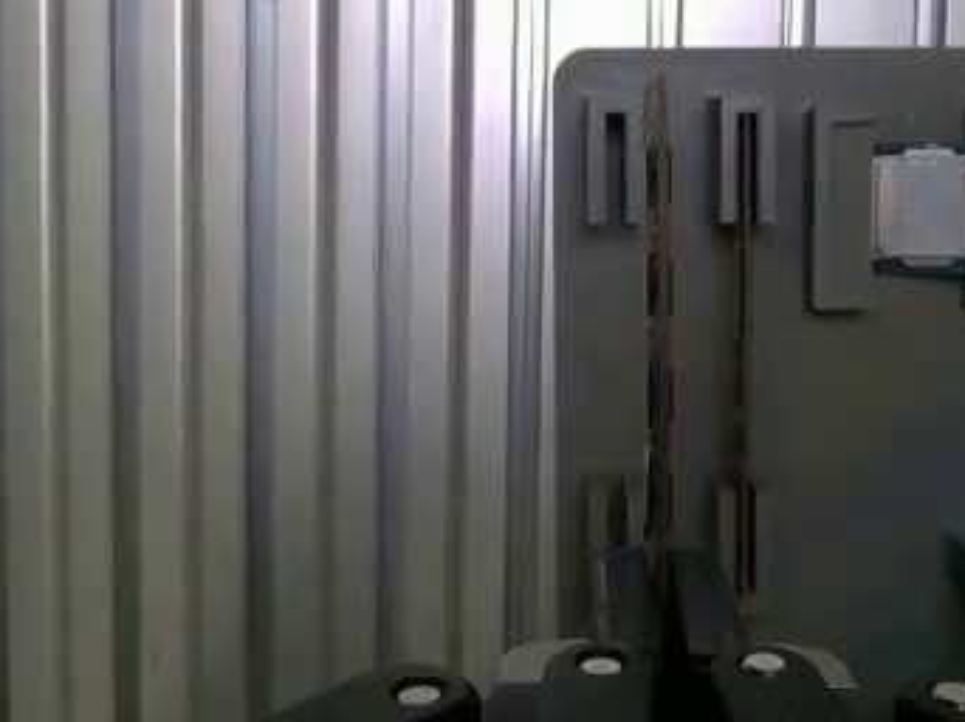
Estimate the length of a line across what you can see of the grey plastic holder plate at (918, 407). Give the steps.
Real span ≈ 18.3 cm
Edge pixels: (904, 52), (904, 667)
Span in pixels = 667 - 52 = 615 px
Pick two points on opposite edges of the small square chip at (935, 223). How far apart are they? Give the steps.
Real span ≈ 3.6 cm
Edge pixels: (935, 145), (935, 272)
Span in pixels = 272 - 145 = 127 px
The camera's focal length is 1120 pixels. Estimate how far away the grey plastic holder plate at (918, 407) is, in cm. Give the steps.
Depth = focal length × real span / span in pixels = 1120 × 18.3 / 615 = 33.3 cm
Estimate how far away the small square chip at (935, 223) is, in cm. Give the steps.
Depth = focal length × real span / span in pixels = 1120 × 3.6 / 127 = 31.7 cm
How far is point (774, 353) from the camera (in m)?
0.326
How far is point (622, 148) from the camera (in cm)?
31.6
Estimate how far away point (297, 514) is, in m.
0.334
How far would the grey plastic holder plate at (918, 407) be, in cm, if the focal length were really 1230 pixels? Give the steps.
Depth = focal length × real span / span in pixels = 1230 × 18.3 / 615 = 36.6 cm
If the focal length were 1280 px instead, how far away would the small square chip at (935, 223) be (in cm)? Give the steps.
Depth = focal length × real span / span in pixels = 1280 × 3.6 / 127 = 36.3 cm
